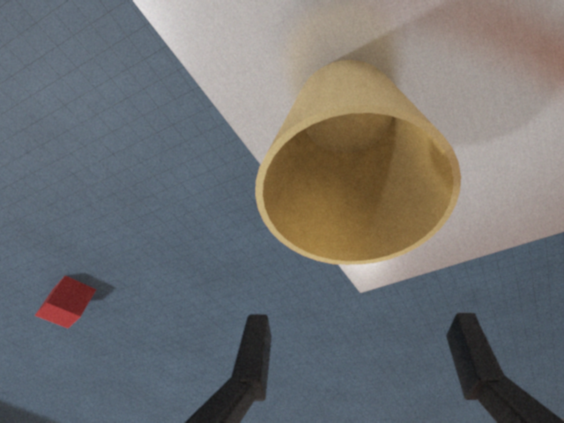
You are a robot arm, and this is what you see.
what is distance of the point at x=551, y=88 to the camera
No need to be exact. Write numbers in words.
Nineteen centimetres
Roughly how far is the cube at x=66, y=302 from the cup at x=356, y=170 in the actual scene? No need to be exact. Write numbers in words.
Twenty-nine centimetres
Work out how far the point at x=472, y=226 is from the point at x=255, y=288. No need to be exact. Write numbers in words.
Twenty centimetres
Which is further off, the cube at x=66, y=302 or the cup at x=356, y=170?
The cube
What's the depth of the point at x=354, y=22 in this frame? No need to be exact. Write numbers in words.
Eighteen centimetres
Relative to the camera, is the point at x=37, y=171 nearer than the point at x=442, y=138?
No
